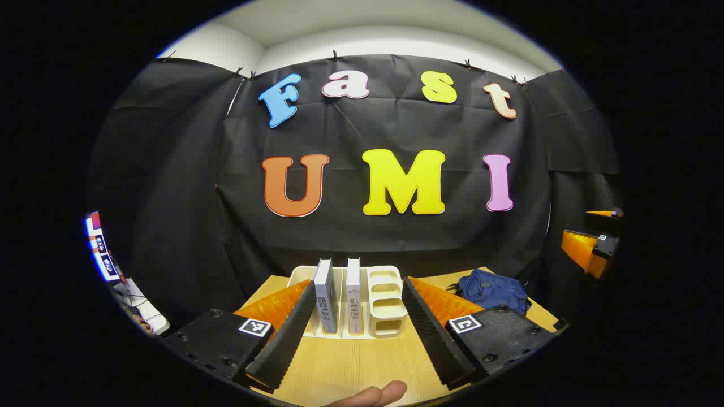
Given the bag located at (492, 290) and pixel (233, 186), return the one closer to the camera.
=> bag located at (492, 290)
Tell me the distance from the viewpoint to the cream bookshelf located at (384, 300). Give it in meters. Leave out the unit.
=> 0.408
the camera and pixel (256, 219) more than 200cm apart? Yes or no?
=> No
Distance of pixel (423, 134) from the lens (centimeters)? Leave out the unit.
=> 64.8
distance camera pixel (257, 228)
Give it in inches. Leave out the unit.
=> 26.9
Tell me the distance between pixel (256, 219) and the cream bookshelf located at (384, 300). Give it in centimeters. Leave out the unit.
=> 61.1
